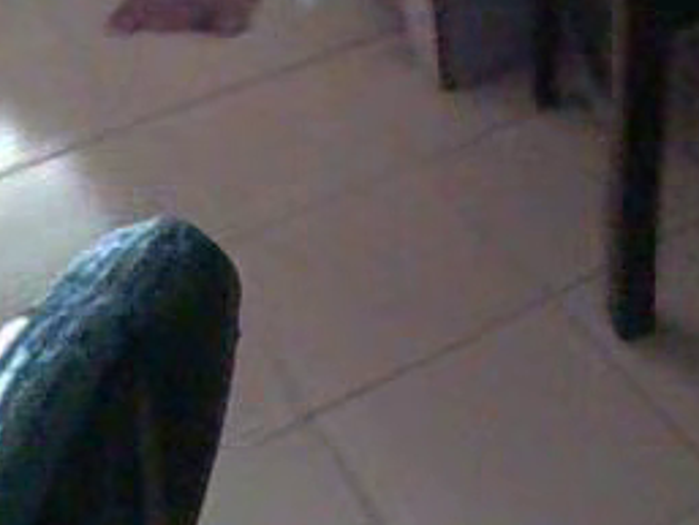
Does the camera see pixel (x=607, y=319) from a shorter distance than pixel (x=25, y=520)?
no
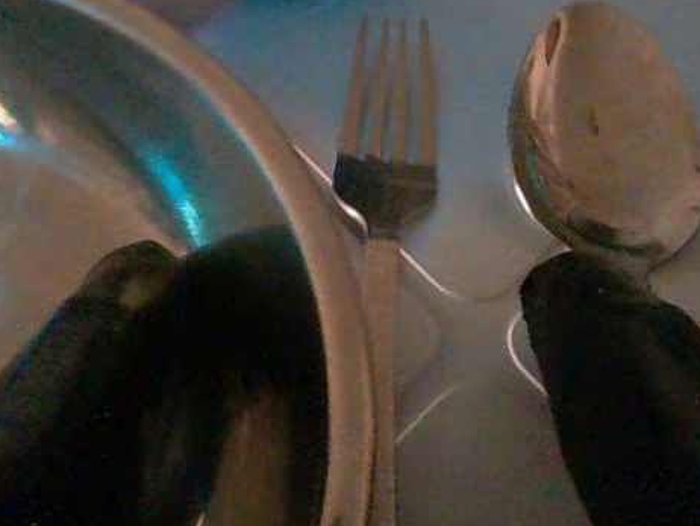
Does the camera see the steel plate @ (x=5, y=266) from a shorter distance than pixel (x=650, y=346)?
no
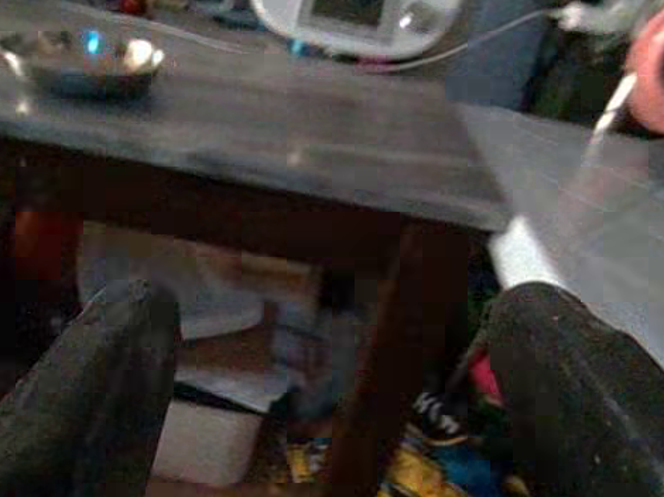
Does the camera see pixel (x=336, y=202) from a shorter distance than pixel (x=608, y=13)?
yes
